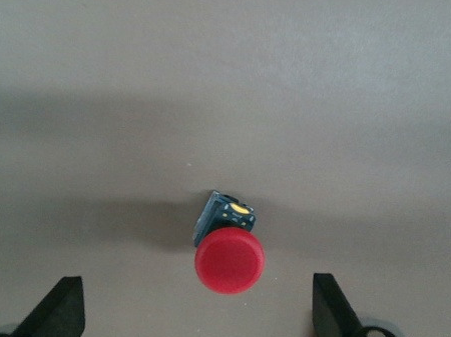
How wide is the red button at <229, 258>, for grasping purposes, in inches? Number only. 1.5
